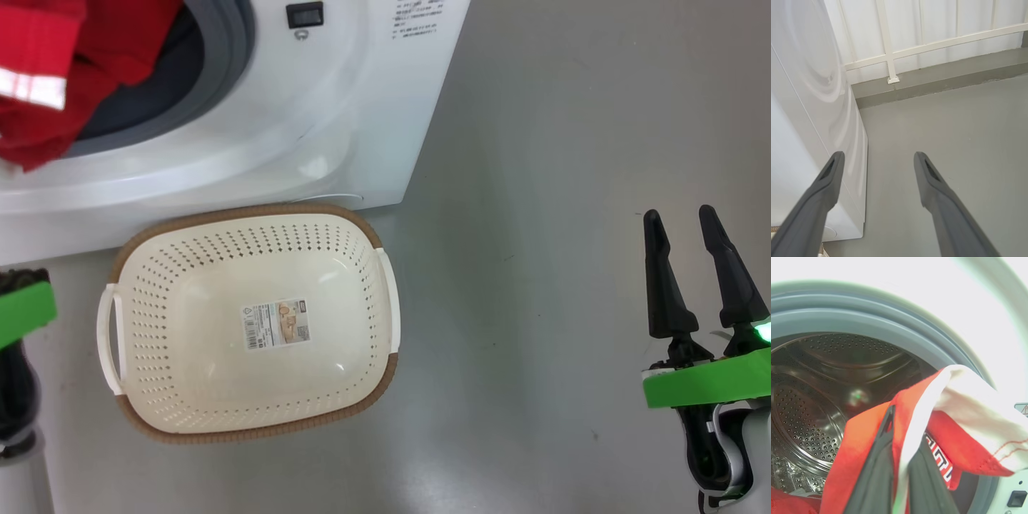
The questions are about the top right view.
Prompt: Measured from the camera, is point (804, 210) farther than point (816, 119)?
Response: No

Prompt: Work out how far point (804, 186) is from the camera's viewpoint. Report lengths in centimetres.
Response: 30.0

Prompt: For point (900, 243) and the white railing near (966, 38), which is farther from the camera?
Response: white railing near (966, 38)

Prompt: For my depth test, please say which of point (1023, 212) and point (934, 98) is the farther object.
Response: point (934, 98)

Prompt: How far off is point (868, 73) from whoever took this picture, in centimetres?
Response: 126.2

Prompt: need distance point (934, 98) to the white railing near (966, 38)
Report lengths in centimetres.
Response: 42.1

